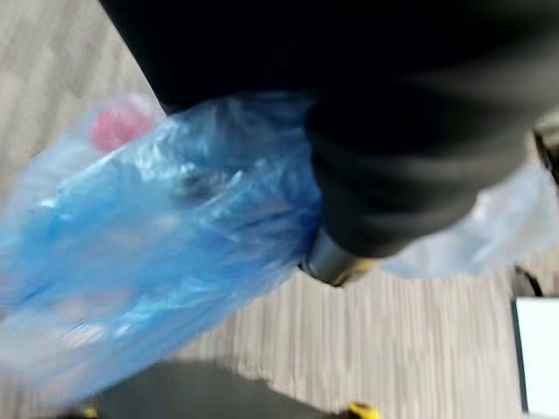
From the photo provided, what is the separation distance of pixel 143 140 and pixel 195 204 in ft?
0.097

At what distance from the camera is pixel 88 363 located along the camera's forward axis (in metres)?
0.140

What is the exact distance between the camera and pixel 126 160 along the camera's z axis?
0.325 feet

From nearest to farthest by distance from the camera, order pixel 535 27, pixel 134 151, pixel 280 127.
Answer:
pixel 535 27 → pixel 280 127 → pixel 134 151

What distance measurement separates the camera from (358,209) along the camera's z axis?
62 millimetres

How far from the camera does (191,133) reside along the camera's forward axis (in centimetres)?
8.6

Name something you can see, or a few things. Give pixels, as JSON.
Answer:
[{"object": "bag", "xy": [157, 236]}]

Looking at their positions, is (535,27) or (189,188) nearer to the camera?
(535,27)

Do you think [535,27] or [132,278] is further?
[132,278]

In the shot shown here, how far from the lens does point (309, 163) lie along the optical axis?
0.080 meters

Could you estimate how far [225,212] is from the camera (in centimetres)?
8.9

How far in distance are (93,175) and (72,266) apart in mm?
44

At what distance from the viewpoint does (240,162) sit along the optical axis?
0.278 ft

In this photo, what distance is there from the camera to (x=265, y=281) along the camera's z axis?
0.102 meters

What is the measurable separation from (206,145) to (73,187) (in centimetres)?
6.5

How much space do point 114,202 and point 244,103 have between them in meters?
0.065

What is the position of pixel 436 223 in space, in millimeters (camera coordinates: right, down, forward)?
(34, -1, 61)

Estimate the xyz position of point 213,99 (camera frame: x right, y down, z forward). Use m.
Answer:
(-0.020, -0.036, 0.077)
